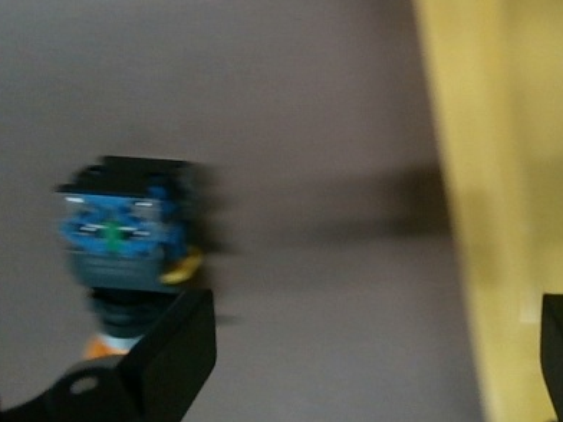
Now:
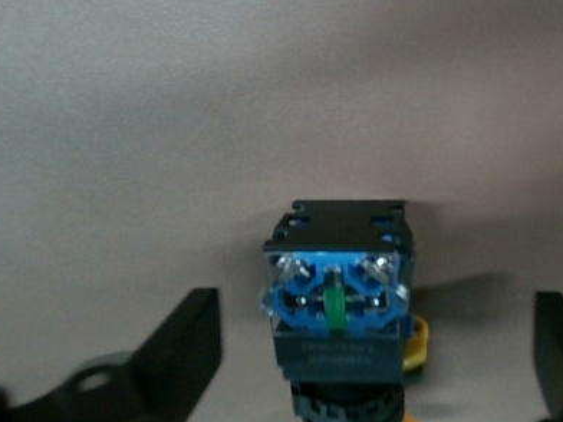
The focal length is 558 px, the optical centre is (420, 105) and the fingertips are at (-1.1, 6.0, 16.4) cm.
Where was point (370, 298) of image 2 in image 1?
[137, 230]
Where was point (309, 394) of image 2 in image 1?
[100, 296]
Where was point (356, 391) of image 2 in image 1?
[133, 296]
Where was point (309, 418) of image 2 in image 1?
[99, 313]
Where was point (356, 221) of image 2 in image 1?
[135, 175]
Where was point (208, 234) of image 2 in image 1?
[38, 175]
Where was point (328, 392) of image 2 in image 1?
[115, 296]
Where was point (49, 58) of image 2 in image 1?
out of view
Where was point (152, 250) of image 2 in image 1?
out of view
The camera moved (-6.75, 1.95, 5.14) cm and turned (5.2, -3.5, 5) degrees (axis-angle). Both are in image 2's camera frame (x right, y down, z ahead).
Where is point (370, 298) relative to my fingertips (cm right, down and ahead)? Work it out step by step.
In image 1: (137, 230)
Lens distortion: small
Corrected for the turn = (137, 230) rotated by (-5.2, 3.5, -5) degrees = (186, 303)
Disparity in x = 186 - 370 = -184 px
Pixels from centre = 186 - 420 = -234 px
Depth = (focal length * move right - pixels from centre * move ahead) / disparity = (558 * (-6.75) - (-234) * 5.14) / (-184) = (-3766.5 - (-1202.76)) / (-184) = -2563.74 / (-184) = 13.9 cm
Right of the camera = (x - centre x) * depth / focal length = (370 - 420) * 13.9 / 558 = -1.2 cm
Down from the camera = (y - centre y) * depth / focal length = (298 - 105) * 13.9 / 558 = 4.8 cm
Offset = (right, down, depth) - fingertips = (-1.2, 4.8, 13.9) - (-1.1, 6.0, 16.4) = (-0.1, -1.2, -2.5) cm
If I closed now, would that point be between the fingertips? maybe
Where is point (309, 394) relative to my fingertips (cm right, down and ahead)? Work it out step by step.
In image 1: (100, 296)
Lens distortion: small
Corrected for the turn = (100, 296) rotated by (-5.2, 3.5, -5) degrees = (153, 374)
Disparity in x = 153 - 309 = -156 px
Pixels from centre = 153 - 420 = -267 px
Depth = (focal length * move right - pixels from centre * move ahead) / disparity = (558 * (-6.75) - (-267) * 5.14) / (-156) = (-3766.5 - (-1372.38)) / (-156) = -2394.12 / (-156) = 15.3 cm
Right of the camera = (x - centre x) * depth / focal length = (309 - 420) * 15.3 / 558 = -3.0 cm
Down from the camera = (y - centre y) * depth / focal length = (394 - 105) * 15.3 / 558 = 7.9 cm
Offset = (right, down, depth) - fingertips = (-3.0, 7.9, 15.3) - (-1.1, 6.0, 16.4) = (-1.9, 1.9, -1.1) cm
If I closed now, would that point be between the fingertips? no
